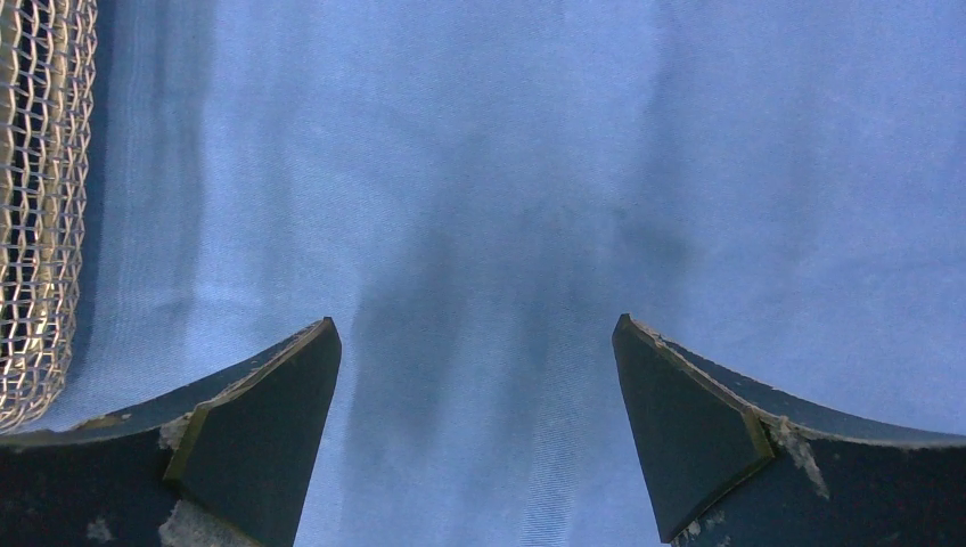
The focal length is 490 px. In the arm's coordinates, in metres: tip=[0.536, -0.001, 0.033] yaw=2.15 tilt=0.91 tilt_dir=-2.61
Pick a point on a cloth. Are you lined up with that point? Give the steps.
Cloth: pixel (471, 176)
Going straight down, the gripper lands at: (472, 325)
Error right in the picture: about -0.001 m
Error up in the picture: about 0.051 m
Picture right, in the arm's axes = (cos(yaw), sin(yaw)) = (cos(2.15), sin(2.15)) = (-0.547, 0.837)
Picture up, in the arm's axes = (-sin(yaw), cos(yaw)) = (-0.837, -0.547)
Move = error right * picture right + error up * picture up = -0.001 * (-0.547, 0.837) + 0.051 * (-0.837, -0.547) = (-0.042, -0.029) m
New position = tip + move = (0.536, -0.001) + (-0.042, -0.029) = (0.494, -0.030) m
Length of the move = sqrt((-0.042)^2 + (-0.029)^2) = 0.051 m
Lined up (within 0.02 m)? 0.051 >= 0.02, so no
